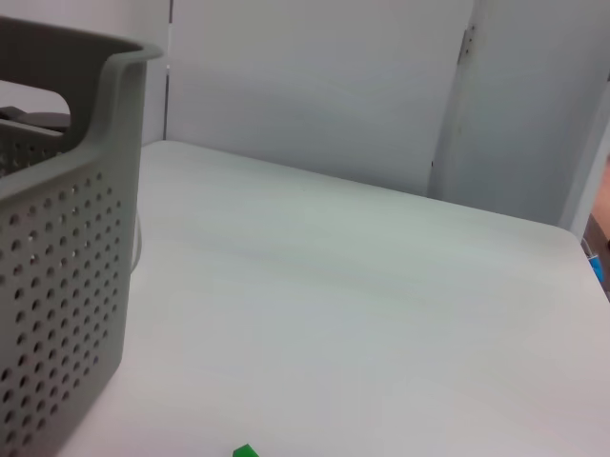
Input: Determine whether point (x=560, y=42) is positioned farther from the camera than point (x=68, y=313). Yes or no?
Output: Yes
Input: Is point (x=529, y=395) set back farther from the camera than point (x=252, y=281)? Yes or no?
Output: No
Input: ok so point (x=56, y=125) and point (x=569, y=277), which one is further away from the camera in this shot
Output: Point (x=569, y=277)
